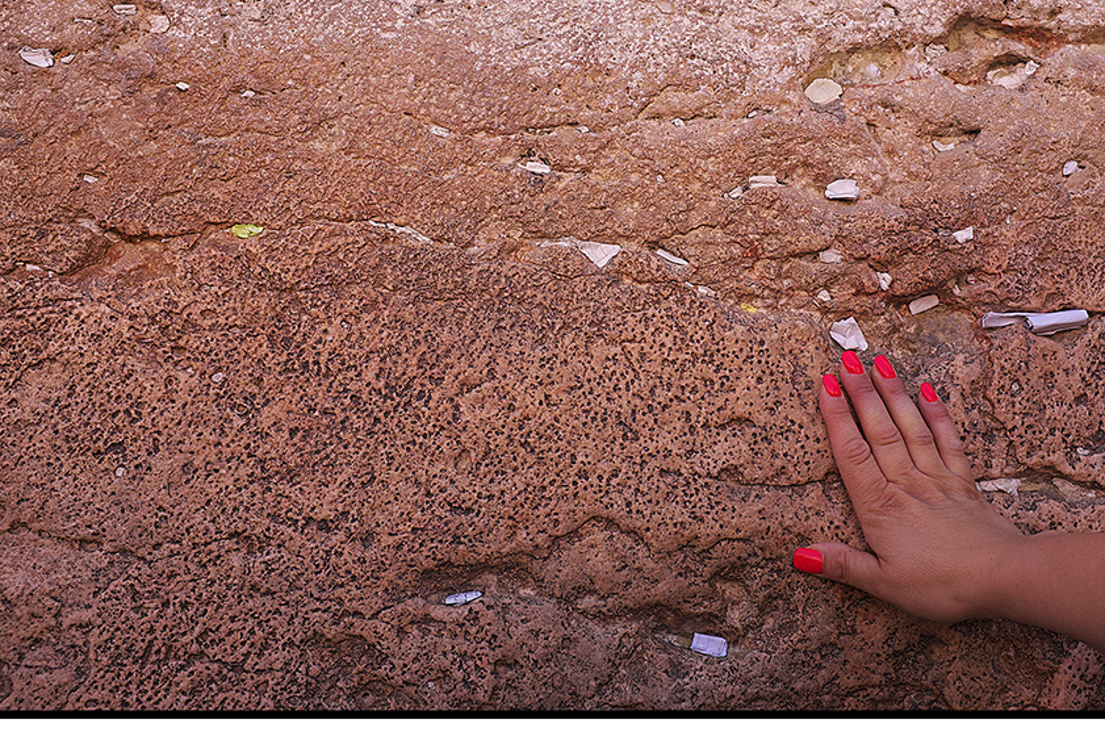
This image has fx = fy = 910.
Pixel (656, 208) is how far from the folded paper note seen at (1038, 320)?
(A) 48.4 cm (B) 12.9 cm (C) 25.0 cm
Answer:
(C) 25.0 cm
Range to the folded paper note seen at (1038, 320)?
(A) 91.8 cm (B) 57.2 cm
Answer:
(B) 57.2 cm
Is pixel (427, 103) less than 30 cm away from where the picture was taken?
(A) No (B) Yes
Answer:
(A) No
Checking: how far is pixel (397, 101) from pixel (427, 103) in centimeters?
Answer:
1.9 cm.
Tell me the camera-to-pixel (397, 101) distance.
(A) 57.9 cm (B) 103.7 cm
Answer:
(A) 57.9 cm
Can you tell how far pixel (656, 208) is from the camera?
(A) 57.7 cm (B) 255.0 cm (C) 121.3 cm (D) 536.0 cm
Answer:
(A) 57.7 cm
